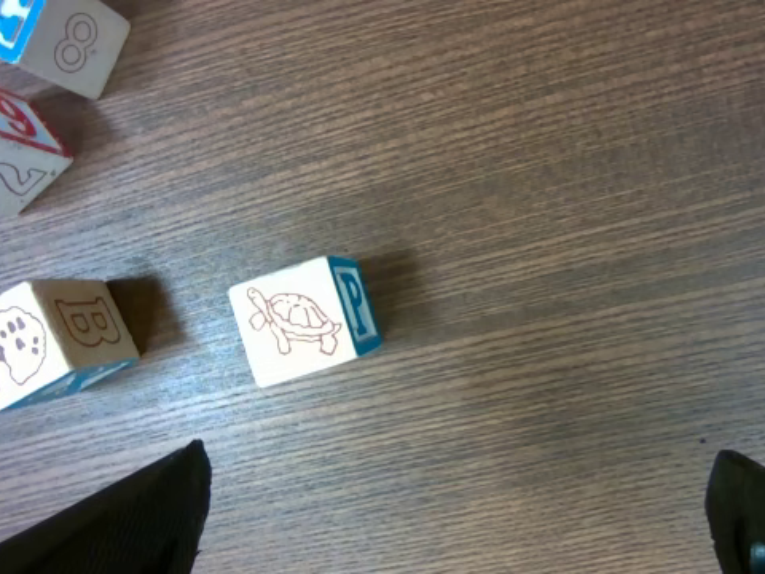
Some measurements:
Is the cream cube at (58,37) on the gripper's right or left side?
left

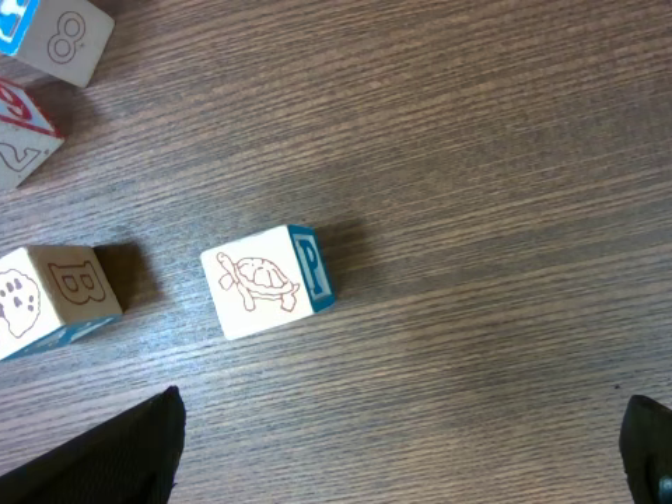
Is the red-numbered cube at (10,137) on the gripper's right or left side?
left

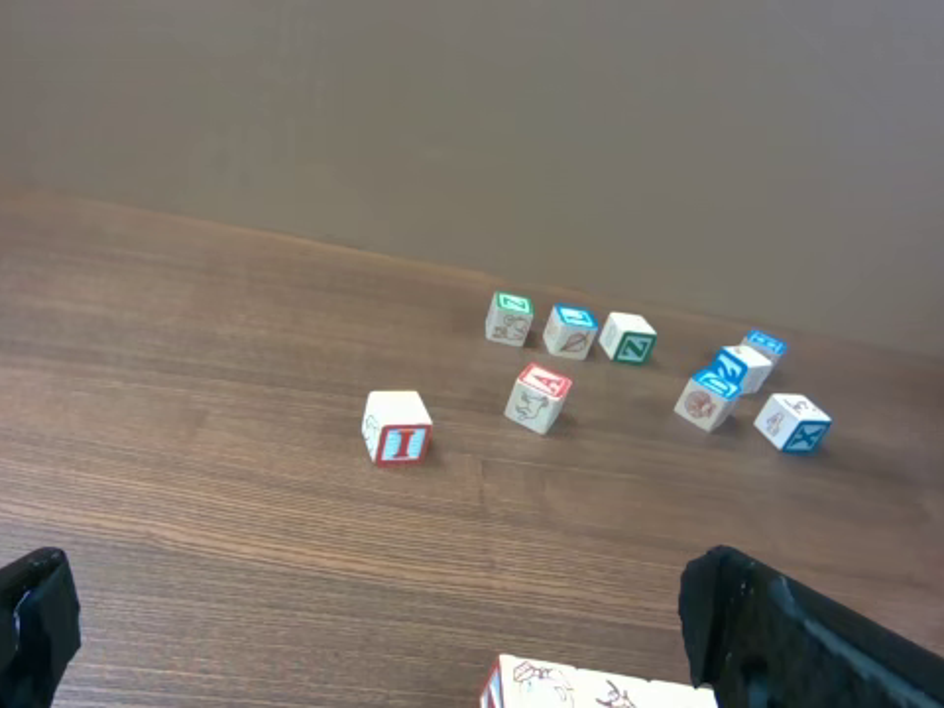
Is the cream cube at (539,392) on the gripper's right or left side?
right

